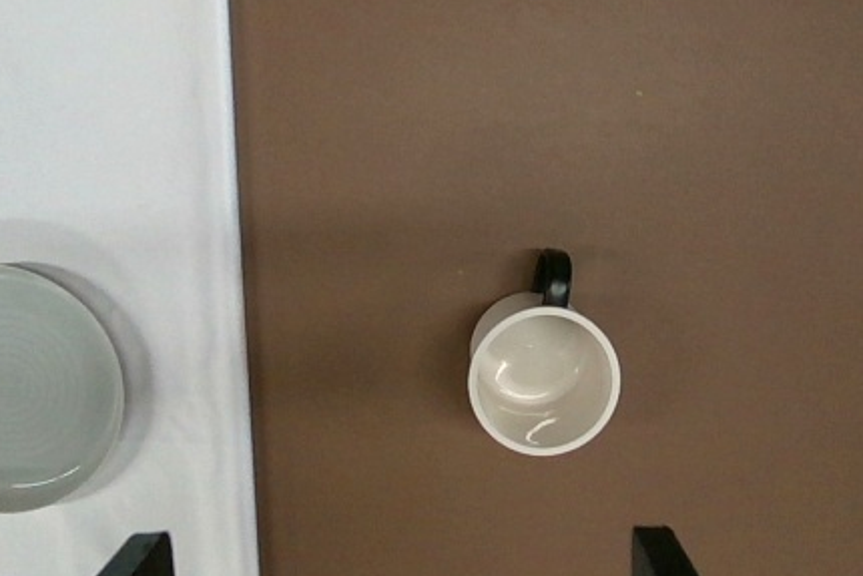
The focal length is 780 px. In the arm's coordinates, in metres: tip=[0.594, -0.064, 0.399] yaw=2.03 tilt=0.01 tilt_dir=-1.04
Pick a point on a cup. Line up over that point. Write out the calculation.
Cup: pixel (544, 366)
Where the gripper would land: (439, 277)
Error right in the image ≈ 0.076 m
Error up in the image ≈ -0.065 m
Image right, in the arm's axes = (cos(yaw), sin(yaw)) = (cos(2.03), sin(2.03)) = (-0.443, 0.896)
Image up, in the arm's axes = (-sin(yaw), cos(yaw)) = (-0.896, -0.443)
Move = error right × image right + error up × image up = 0.076 × (-0.443, 0.896) + (-0.065) × (-0.896, -0.443) = (0.025, 0.097) m
New position = tip + move = (0.594, -0.064) + (0.025, 0.097) = (0.619, 0.033) m
Length of the move = √(0.025² + 0.097²) = 0.100 m
Lined up to begin with (within 0.02 m)? 0.100 ≥ 0.02, so no
